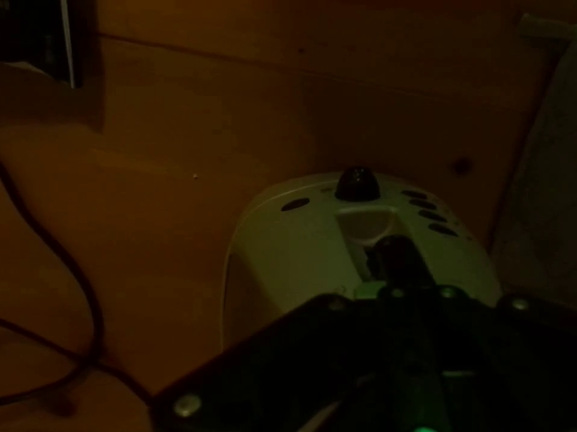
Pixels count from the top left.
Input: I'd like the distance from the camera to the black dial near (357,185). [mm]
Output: about 252mm
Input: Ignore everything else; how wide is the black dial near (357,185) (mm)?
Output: about 24mm
